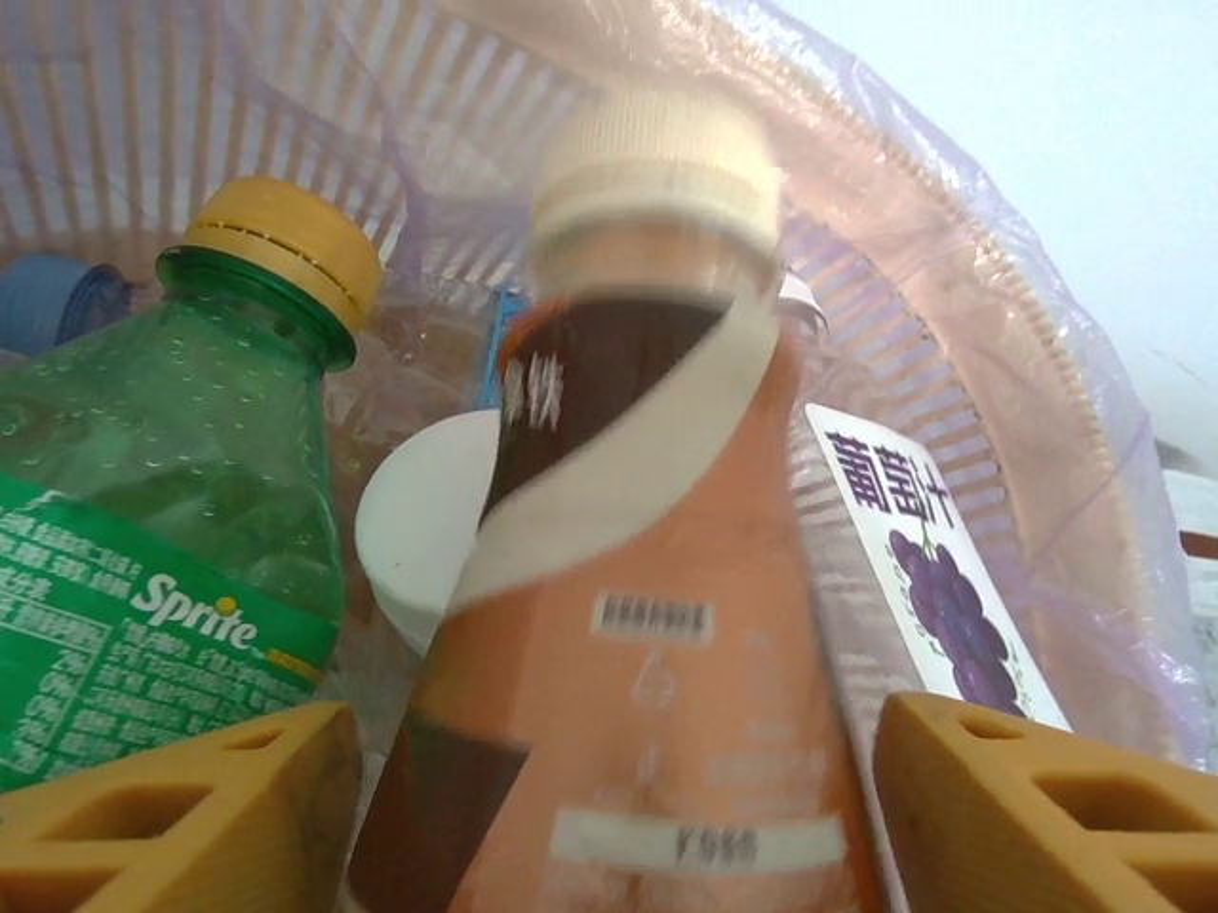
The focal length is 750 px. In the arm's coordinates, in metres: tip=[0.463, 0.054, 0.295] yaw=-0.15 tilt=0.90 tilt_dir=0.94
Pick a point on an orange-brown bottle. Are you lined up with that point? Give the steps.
Orange-brown bottle: pixel (648, 628)
Going straight down, the gripper lands at: (615, 735)
Offset right in the image: about -0.009 m (measured in the arm's xy plane; from this camera angle, the point appears right of the landing spot)
Offset up in the image: about 0.011 m
Image right, in the arm's axes = (cos(yaw), sin(yaw)) = (cos(-0.15), sin(-0.15)) = (0.989, -0.149)
Image up, in the arm's axes = (-sin(yaw), cos(yaw)) = (0.149, 0.989)
Move = offset right * image right + offset up * image up = -0.009 * (0.989, -0.149) + 0.011 * (0.149, 0.989) = (-0.007, 0.012) m
New position = tip + move = (0.463, 0.054) + (-0.007, 0.012) = (0.456, 0.066) m
Distance to move = sqrt((-0.007)^2 + 0.012^2) = 0.014 m
Lined up (within 0.02 m)? 0.014 < 0.02, so yes
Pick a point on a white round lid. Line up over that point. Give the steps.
White round lid: pixel (423, 524)
Going straight down, the gripper lands at: (615, 735)
Offset right in the image: about -0.017 m
Offset up in the image: about 0.033 m
Image right, in the arm's axes = (cos(yaw), sin(yaw)) = (cos(-0.15), sin(-0.15)) = (0.989, -0.149)
Image up, in the arm's axes = (-sin(yaw), cos(yaw)) = (0.149, 0.989)
Move = offset right * image right + offset up * image up = -0.017 * (0.989, -0.149) + 0.033 * (0.149, 0.989) = (-0.012, 0.035) m
New position = tip + move = (0.463, 0.054) + (-0.012, 0.035) = (0.451, 0.089) m
Distance to move = sqrt((-0.012)^2 + 0.035^2) = 0.037 m
Lined up already (within 0.02 m)? 0.037 >= 0.02, so no
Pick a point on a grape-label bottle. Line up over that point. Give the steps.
Grape-label bottle: pixel (933, 571)
Going straight down, the gripper lands at: (615, 735)
Offset right in the image: about 0.062 m
Offset up in the image: about 0.025 m
Image right, in the arm's axes = (cos(yaw), sin(yaw)) = (cos(-0.15), sin(-0.15)) = (0.989, -0.149)
Image up, in the arm's axes = (-sin(yaw), cos(yaw)) = (0.149, 0.989)
Move = offset right * image right + offset up * image up = 0.062 * (0.989, -0.149) + 0.025 * (0.149, 0.989) = (0.065, 0.015) m
New position = tip + move = (0.463, 0.054) + (0.065, 0.015) = (0.528, 0.069) m
Distance to move = sqrt(0.065^2 + 0.015^2) = 0.067 m
Lined up already (within 0.02 m)? 0.067 >= 0.02, so no
